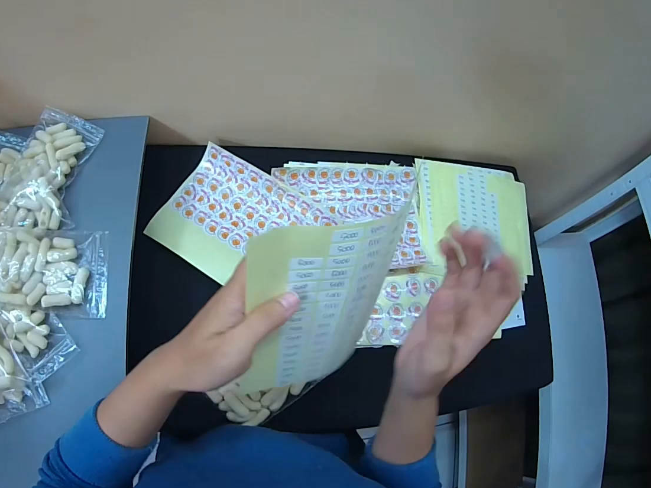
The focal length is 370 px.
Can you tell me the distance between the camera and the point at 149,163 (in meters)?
0.447

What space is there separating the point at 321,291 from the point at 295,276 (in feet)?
0.080

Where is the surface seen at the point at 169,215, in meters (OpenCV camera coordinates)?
(-0.202, -0.036, 0.442)

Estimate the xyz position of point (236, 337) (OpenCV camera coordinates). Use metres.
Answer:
(-0.049, 0.054, 0.198)

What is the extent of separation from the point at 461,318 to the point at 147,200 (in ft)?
1.324

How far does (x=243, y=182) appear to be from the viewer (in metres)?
0.474

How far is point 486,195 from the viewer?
0.561m

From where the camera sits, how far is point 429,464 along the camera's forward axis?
302 mm

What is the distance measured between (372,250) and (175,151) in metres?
0.359

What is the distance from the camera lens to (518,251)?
21.76 inches

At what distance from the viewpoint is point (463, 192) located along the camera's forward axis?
1.798ft

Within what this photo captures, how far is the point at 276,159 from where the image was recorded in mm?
482

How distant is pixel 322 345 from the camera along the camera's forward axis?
0.271 metres

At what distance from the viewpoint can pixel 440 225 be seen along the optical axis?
0.522 metres

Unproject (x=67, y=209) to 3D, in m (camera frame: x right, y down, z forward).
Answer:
(-0.293, -0.037, 0.339)

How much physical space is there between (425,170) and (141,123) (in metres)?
0.410
